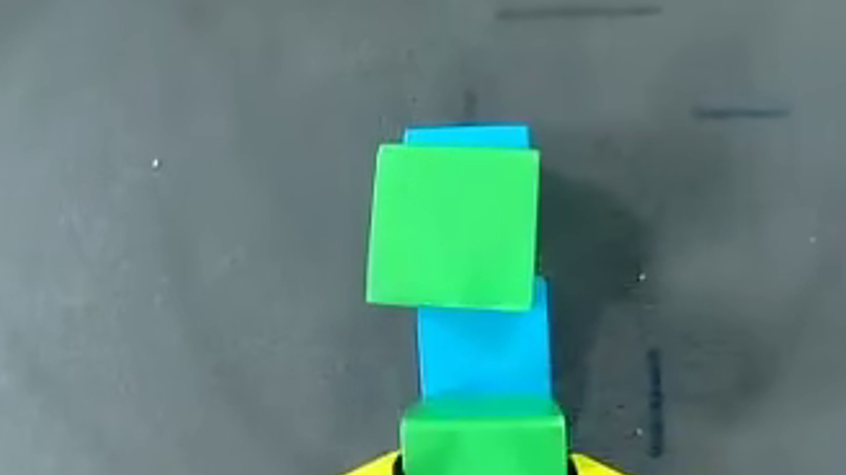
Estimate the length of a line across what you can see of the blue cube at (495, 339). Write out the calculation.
True size ≈ 3.0 cm
Endpoints: (419, 339), (548, 339)
Apparent size = 548 - 419 = 129 px
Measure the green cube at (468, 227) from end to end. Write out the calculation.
True size ≈ 2.9 cm
Endpoints: (372, 223), (535, 231)
Apparent size = √((535 - 372)² + (231 - 223)²) = 163 px
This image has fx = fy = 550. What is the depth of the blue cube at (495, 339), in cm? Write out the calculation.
Distance = focal length × true size / apparent size = 550 × 3.0 / 129 = 12.8 cm
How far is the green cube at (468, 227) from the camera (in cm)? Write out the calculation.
Distance = focal length × true size / apparent size = 550 × 2.9 / 163 = 9.8 cm
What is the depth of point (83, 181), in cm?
15.8
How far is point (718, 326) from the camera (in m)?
0.153
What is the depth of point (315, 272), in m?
0.155
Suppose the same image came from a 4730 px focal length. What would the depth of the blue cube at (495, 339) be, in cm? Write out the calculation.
Distance = focal length × true size / apparent size = 4730 × 3.0 / 129 = 110.0 cm
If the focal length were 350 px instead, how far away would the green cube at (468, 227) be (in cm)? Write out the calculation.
Distance = focal length × true size / apparent size = 350 × 2.9 / 163 = 6.2 cm
